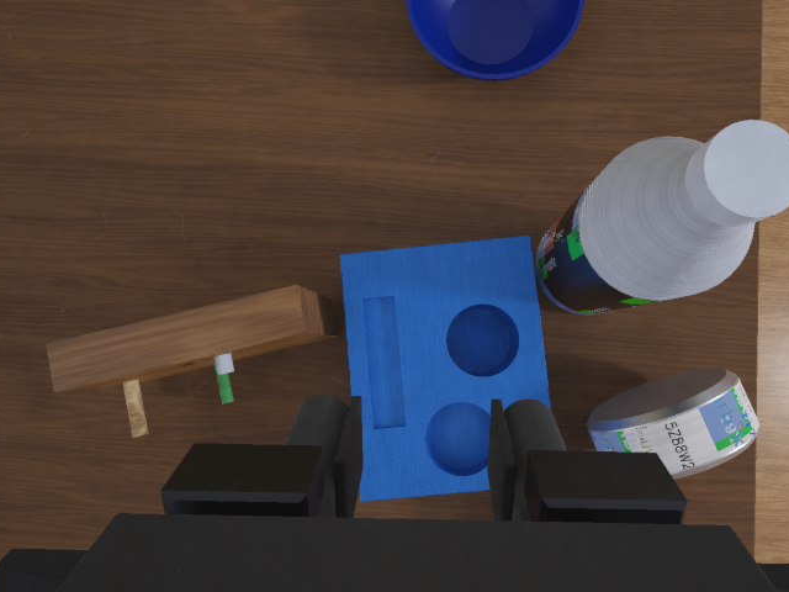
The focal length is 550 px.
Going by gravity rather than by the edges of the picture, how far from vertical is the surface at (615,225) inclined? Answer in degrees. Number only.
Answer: 27
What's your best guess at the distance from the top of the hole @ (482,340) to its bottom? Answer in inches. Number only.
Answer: 1.8
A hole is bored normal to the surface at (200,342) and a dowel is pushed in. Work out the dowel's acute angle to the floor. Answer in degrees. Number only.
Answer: 90
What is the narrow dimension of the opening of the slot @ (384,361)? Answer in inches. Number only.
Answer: 0.7
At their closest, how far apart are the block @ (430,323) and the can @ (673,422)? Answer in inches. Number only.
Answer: 0.8
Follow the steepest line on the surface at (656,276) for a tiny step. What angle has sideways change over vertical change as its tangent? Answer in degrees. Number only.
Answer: 27
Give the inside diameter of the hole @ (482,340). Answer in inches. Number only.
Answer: 1.6
